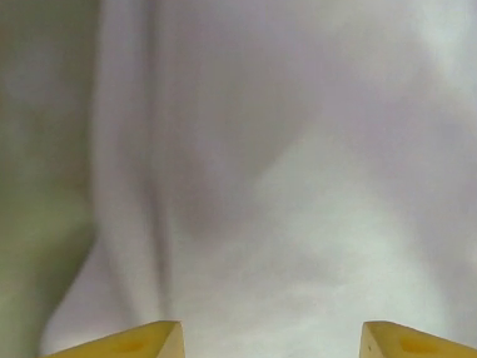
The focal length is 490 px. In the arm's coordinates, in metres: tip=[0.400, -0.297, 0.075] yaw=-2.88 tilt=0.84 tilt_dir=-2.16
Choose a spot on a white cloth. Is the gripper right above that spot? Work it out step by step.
White cloth: pixel (366, 112)
Spot straight below the gripper: (145, 266)
Error right in the picture ≈ 0.088 m
Error up in the picture ≈ 0.050 m
Picture right, in the arm's axes = (cos(yaw), sin(yaw)) = (cos(-2.88), sin(-2.88)) = (-0.966, -0.259)
Picture up, in the arm's axes = (-sin(yaw), cos(yaw)) = (0.259, -0.966)
Move = error right · picture right + error up · picture up = 0.088 · (-0.966, -0.259) + 0.050 · (0.259, -0.966) = (-0.072, -0.071) m
New position = tip + move = (0.400, -0.297) + (-0.072, -0.071) = (0.328, -0.368) m
Length of the move = √((-0.072)² + (-0.071)²) = 0.101 m
Lined up (within 0.02 m)? 0.101 ≥ 0.02, so no
